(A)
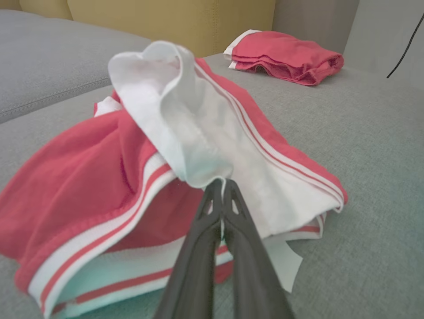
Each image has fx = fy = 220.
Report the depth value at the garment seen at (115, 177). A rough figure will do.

11 cm

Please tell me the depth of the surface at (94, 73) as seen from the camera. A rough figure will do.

47 cm

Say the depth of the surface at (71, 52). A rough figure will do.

52 cm

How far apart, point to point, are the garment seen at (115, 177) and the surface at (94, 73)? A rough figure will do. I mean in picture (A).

46 cm

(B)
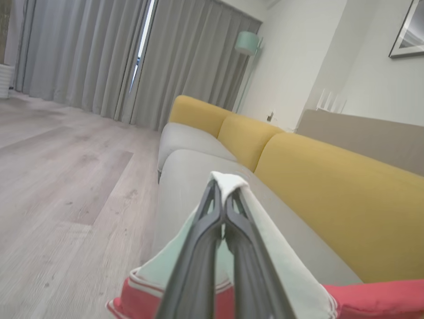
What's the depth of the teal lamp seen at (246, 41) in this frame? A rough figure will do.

278 cm

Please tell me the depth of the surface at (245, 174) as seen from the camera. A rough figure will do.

122 cm

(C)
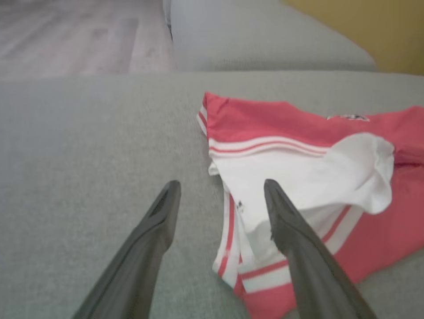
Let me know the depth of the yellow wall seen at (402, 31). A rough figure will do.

58 cm

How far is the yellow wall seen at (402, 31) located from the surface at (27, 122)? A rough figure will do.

88 cm

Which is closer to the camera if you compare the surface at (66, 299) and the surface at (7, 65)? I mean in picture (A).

the surface at (66, 299)

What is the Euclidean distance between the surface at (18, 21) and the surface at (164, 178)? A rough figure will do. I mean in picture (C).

242 cm

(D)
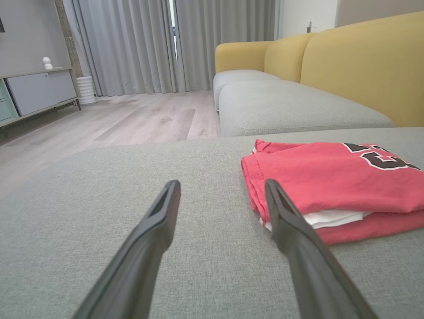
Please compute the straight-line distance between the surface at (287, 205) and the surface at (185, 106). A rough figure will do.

262 cm

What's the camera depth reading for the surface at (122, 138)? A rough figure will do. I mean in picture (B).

243 cm

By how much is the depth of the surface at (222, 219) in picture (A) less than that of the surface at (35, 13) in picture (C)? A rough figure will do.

182 cm

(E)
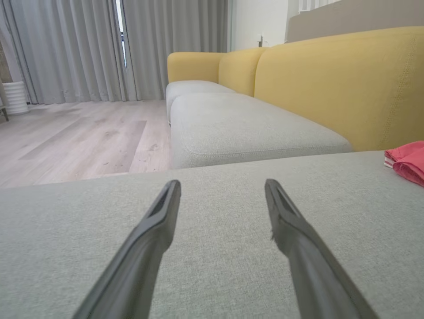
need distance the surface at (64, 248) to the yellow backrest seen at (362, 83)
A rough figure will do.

85 cm

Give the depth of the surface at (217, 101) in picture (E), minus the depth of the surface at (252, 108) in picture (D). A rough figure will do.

30 cm

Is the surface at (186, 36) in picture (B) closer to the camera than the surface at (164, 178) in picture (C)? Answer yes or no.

no

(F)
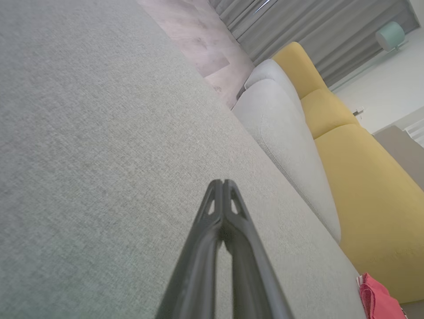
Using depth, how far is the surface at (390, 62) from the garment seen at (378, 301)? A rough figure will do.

316 cm

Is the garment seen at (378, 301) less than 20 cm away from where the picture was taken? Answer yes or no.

no

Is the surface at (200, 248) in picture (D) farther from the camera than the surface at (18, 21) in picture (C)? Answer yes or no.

no

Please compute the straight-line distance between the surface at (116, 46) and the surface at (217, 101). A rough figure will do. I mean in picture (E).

283 cm

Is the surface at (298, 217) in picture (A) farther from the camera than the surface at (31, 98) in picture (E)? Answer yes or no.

no

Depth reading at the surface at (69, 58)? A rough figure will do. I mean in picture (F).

19 cm

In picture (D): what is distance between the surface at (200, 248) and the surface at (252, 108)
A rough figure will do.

67 cm

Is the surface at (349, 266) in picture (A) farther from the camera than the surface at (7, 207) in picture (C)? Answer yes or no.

no

